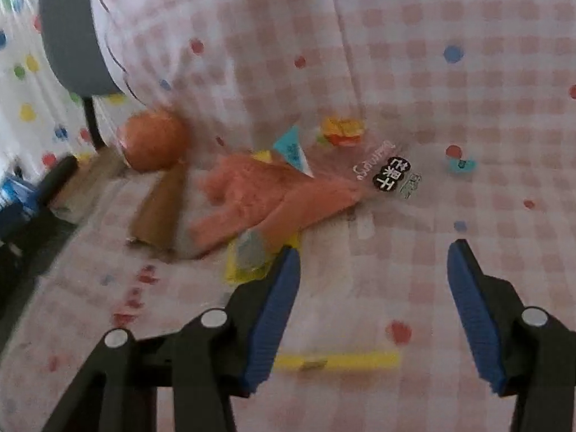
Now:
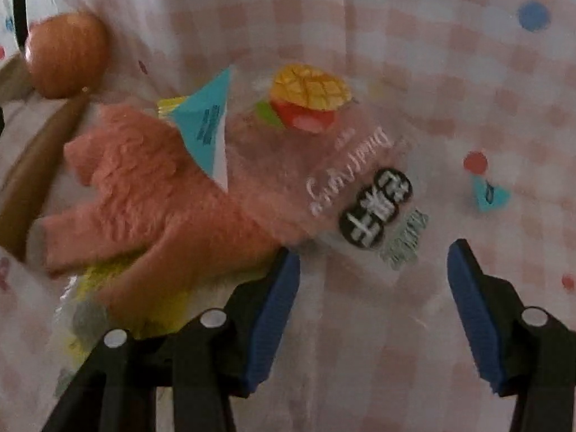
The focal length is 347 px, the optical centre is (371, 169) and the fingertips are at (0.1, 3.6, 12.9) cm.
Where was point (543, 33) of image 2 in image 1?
[462, 60]
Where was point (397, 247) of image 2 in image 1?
[406, 189]
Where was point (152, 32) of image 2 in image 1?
[231, 113]
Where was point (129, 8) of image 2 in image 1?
[207, 101]
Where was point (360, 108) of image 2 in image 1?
[373, 132]
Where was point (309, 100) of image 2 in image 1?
[344, 132]
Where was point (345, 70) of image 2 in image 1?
[360, 114]
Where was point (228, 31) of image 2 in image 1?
[284, 105]
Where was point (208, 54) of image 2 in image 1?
[275, 120]
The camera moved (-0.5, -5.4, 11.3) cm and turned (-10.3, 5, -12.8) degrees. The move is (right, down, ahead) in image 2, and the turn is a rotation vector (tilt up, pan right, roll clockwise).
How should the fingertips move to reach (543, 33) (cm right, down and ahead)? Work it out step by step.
Same point in image 1: (462, 60)
Lens distortion: too large to triangulate
Depth by eye ≈ 13.5 cm
Right of the camera ≈ 7.9 cm
Down from the camera ≈ -6.2 cm
Offset = (right, down, depth) - fingertips = (7.9, -6.2, 13.5) - (0.1, 3.6, 12.9) = (7.8, -9.8, 0.6) cm
Would closing now pinch that exact spot? no
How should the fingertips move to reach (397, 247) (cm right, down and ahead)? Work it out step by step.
Same point in image 1: (406, 189)
Lens distortion: small
Corrected for the turn = (406, 189) rotated by (10.3, -5, 12.8) degrees = (378, 131)
Shift in y = 131 - 247 = -116 px
Pixels from centre = 131 - 169 = -38 px
Depth = (focal length × move down - pixels from centre × move ahead) / shift = (347 × (-5.4) - (-38) × 11.3) / (-116) = (-1873.8 - (-429.4)) / (-116) = -1444.4 / (-116) = 12.5 cm
Right of the camera = (x - centre x) × depth / focal length = (397 - 371) × 12.5 / 347 = 0.9 cm
Down from the camera = (y - centre y) × depth / focal length = (247 - 169) × 12.5 / 347 = 2.8 cm
Offset = (right, down, depth) - fingertips = (0.9, 2.8, 12.5) - (0.1, 3.6, 12.9) = (0.8, -0.8, -0.4) cm
Would closing now pinch that exact spot? yes
